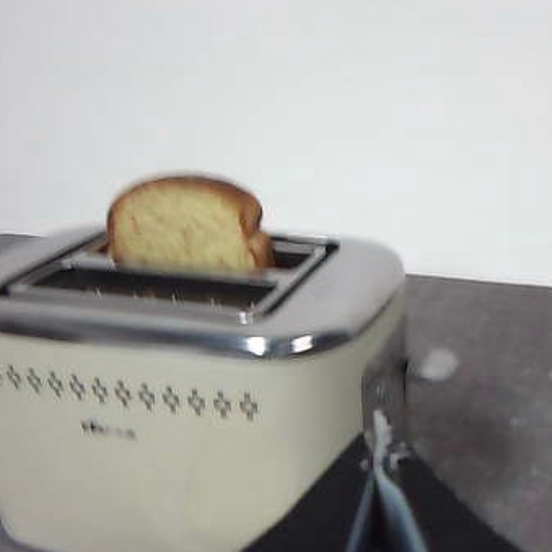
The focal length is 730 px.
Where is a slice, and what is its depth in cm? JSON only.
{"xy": [189, 223], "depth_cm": 43.8}
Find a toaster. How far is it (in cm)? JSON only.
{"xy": [173, 411], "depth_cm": 36.1}
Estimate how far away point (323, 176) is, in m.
0.834
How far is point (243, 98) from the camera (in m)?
0.820
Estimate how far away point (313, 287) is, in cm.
38.9
